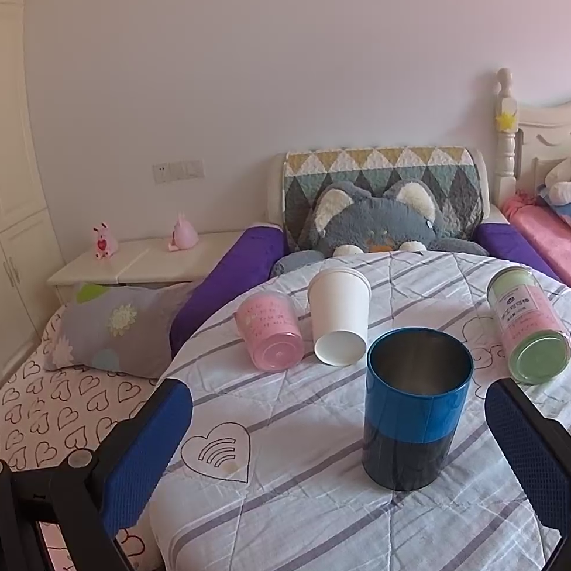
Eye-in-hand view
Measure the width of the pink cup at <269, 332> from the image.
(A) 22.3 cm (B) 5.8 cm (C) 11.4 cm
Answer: (B)
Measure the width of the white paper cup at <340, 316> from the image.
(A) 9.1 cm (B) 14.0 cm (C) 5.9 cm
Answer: (C)
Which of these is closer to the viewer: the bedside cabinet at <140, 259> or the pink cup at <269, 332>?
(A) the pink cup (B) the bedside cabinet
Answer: (A)
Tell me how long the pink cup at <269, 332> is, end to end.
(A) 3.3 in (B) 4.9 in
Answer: (A)
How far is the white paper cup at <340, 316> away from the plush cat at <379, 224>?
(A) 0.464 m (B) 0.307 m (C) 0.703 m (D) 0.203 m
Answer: (C)
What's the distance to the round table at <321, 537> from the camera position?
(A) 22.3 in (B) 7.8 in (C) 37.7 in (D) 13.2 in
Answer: (B)
